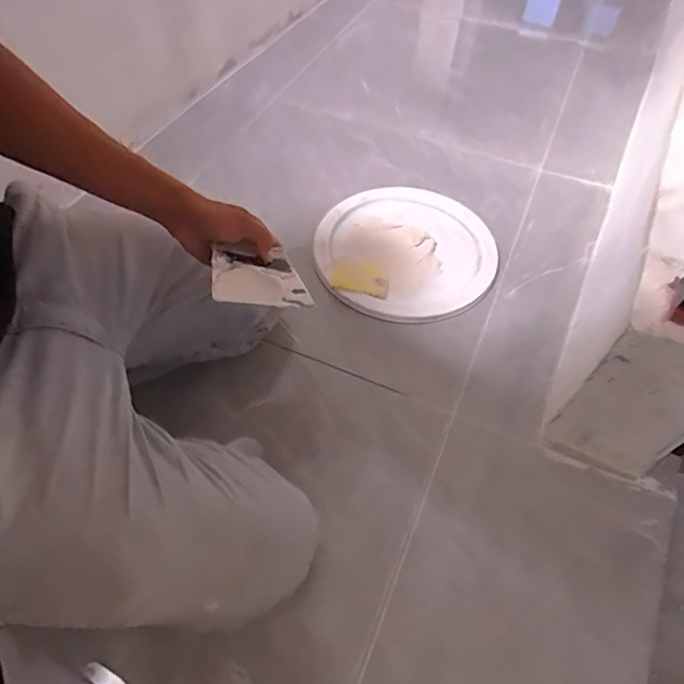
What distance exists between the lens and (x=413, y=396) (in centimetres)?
70.7

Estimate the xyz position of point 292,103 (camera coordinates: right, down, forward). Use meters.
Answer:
(-0.111, -0.539, 1.141)

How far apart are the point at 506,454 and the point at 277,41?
1.128 metres

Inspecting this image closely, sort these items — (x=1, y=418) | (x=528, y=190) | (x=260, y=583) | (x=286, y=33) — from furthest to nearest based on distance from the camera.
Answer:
(x=286, y=33) > (x=528, y=190) > (x=260, y=583) > (x=1, y=418)

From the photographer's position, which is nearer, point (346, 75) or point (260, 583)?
point (260, 583)

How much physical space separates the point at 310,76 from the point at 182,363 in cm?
88.7

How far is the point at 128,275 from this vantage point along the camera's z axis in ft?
1.710

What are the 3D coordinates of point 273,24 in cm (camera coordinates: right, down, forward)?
(-17.6, -82.2, 130.7)

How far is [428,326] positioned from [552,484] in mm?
279

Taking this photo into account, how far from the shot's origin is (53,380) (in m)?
0.414

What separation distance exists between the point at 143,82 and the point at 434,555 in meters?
1.049

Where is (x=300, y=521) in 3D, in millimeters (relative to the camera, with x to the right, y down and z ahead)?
(-40, 176, 496)

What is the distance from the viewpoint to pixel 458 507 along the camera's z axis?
0.623 metres

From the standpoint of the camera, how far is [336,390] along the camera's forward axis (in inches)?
27.97

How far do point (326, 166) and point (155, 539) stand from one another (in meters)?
0.812

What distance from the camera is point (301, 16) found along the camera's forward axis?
4.411 ft

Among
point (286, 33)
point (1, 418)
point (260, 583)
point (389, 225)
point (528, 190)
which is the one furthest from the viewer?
point (286, 33)

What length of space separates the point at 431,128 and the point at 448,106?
239 millimetres

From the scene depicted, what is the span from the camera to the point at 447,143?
3.465 feet

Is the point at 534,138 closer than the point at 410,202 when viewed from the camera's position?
No

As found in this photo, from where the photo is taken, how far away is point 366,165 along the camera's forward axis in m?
1.013

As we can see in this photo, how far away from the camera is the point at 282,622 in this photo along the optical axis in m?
0.550

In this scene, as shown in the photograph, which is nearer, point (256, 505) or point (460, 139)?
point (256, 505)
